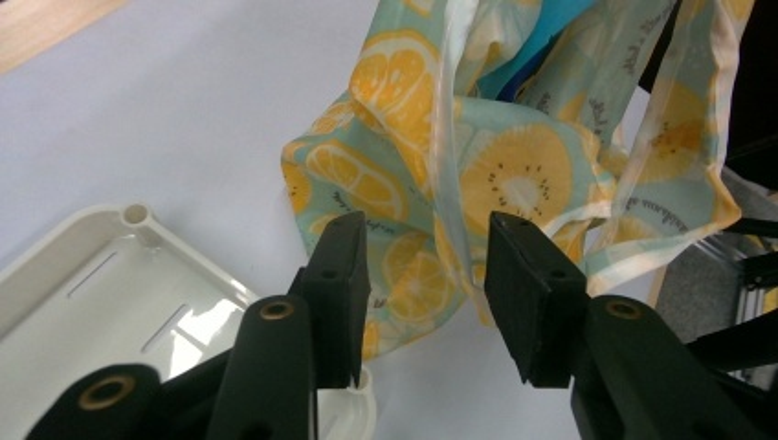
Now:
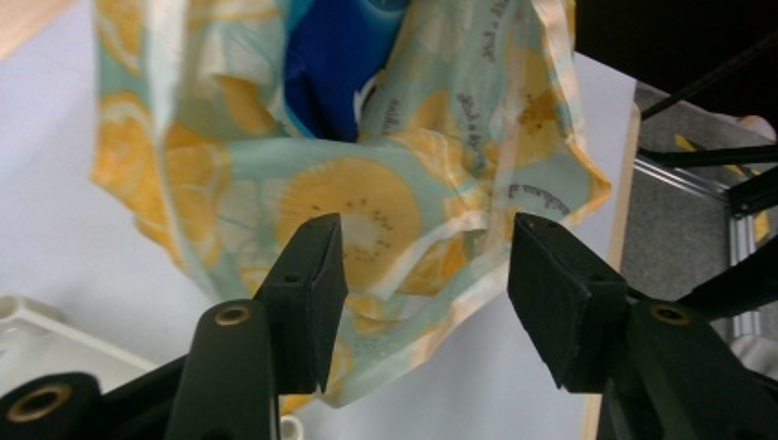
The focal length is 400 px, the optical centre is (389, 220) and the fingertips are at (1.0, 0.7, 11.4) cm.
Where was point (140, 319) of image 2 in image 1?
[232, 252]
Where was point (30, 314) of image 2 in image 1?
[154, 224]
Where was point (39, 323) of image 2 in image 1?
[160, 233]
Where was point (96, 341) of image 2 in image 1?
[202, 259]
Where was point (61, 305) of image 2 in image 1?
[169, 223]
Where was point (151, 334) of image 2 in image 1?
[240, 268]
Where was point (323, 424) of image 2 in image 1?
[385, 375]
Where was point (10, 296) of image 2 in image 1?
[141, 205]
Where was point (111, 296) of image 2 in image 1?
[209, 224]
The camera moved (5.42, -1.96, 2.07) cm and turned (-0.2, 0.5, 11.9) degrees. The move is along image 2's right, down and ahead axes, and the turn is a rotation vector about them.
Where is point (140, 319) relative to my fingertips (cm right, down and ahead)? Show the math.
In image 1: (232, 252)
Lens distortion: small
Without the rotation = (232, 252) rotated by (0.2, -0.5, -11.9) degrees = (238, 283)
Parallax in x = 238 − 140 = 98 px
Pixels from centre = 238 − 389 = -151 px
Depth = (focal length × move right − pixels from centre × move ahead) / parallax = (400 × 5.42 − (-151) × 2.07) / 98 = (2168 − (-312.57)) / 98 = 2480.57 / 98 = 25.3 cm
Right of the camera ≈ -15.9 cm
Down from the camera ≈ 6.4 cm
From the fingertips = (right, down, depth) − fingertips = (-15.9, 6.4, 25.3) − (1.0, 0.7, 11.4) = (-16.9, 5.7, 13.9) cm
Between the fingers? no
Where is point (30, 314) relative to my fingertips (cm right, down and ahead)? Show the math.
In image 1: (154, 224)
Lens distortion: small
Without the rotation = (154, 224) rotated by (0.2, -0.5, -11.9) degrees = (155, 272)
Parallax in x = 155 − 30 = 125 px
Pixels from centre = 155 − 389 = -234 px
Depth = (focal length × move right − pixels from centre × move ahead) / parallax = (400 × 5.42 − (-234) × 2.07) / 125 = (2168 − (-484.38)) / 125 = 2652.38 / 125 = 21.2 cm
Right of the camera ≈ -19.2 cm
Down from the camera ≈ 5.0 cm
From the fingertips = (right, down, depth) − fingertips = (-19.2, 5.0, 21.2) − (1.0, 0.7, 11.4) = (-20.2, 4.3, 9.8) cm
Between the fingers? no
